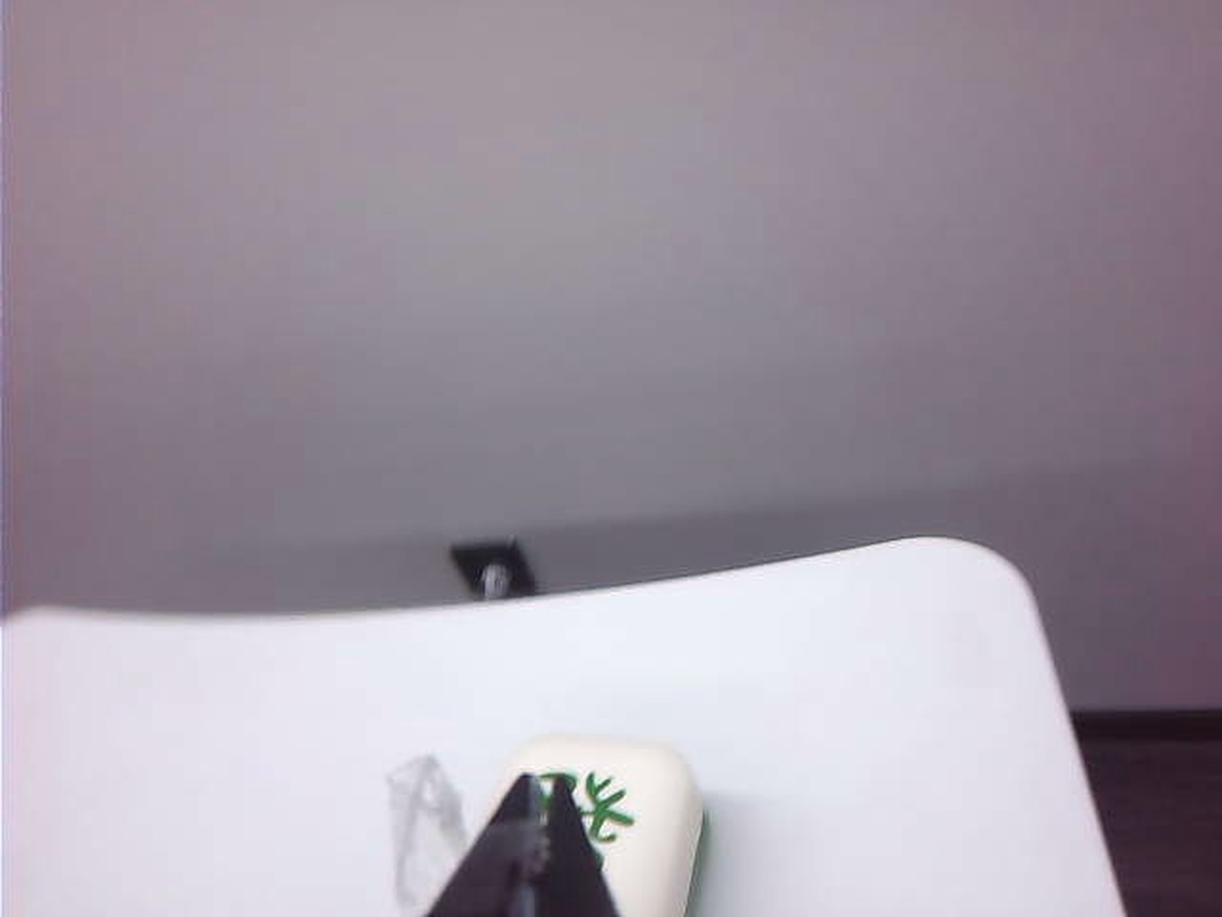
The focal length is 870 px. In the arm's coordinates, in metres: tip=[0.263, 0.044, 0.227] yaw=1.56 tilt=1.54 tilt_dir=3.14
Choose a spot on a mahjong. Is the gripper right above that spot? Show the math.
Mahjong: pixel (640, 803)
Where the gripper would land: below the image
Offset right in the image ≈ -0.042 m
Offset up in the image ≈ 0.151 m
Image right, in the arm's axes = (cos(yaw), sin(yaw)) = (cos(1.56), sin(1.56)) = (0.011, 1.000)
Image up, in the arm's axes = (-sin(yaw), cos(yaw)) = (-1.000, 0.011)
Move = offset right · image right + offset up · image up = -0.042 · (0.011, 1.000) + 0.151 · (-1.000, 0.011) = (-0.151, -0.040) m
New position = tip + move = (0.263, 0.044) + (-0.151, -0.040) = (0.112, 0.004) m
Length of the move = √((-0.151)² + (-0.040)²) = 0.156 m
Lined up (within 0.02 m)? 0.156 ≥ 0.02, so no
